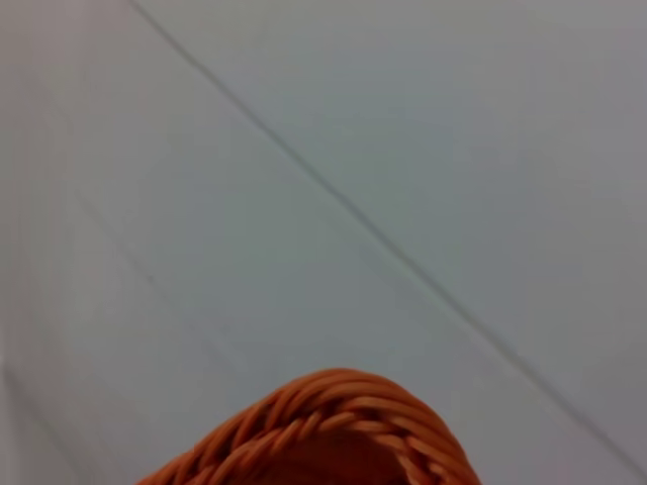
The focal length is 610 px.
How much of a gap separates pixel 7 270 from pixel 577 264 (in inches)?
35.95

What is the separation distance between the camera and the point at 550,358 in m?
0.511

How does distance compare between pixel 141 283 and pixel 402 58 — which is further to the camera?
pixel 141 283

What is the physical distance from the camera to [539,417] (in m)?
0.533

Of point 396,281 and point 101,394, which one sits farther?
point 101,394

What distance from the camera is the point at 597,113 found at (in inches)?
17.55

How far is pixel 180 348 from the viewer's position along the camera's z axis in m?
0.807

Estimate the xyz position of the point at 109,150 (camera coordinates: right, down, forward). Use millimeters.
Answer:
(-285, -122, 797)

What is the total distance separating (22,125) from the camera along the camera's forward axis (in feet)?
2.940

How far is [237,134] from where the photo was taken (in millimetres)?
659

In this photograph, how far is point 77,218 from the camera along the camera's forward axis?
883 millimetres

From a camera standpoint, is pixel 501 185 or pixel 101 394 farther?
pixel 101 394

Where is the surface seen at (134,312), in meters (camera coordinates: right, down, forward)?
(-0.269, 0.095, 0.848)

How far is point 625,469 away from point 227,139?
0.490 metres

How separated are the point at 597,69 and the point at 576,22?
0.037m

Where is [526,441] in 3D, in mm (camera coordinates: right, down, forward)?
(174, 175, 548)

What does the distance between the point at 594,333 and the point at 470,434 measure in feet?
0.540

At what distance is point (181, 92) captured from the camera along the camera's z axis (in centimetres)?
69.2

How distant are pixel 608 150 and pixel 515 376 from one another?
20.8 cm

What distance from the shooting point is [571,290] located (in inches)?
19.06

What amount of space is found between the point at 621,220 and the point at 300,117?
0.302 meters
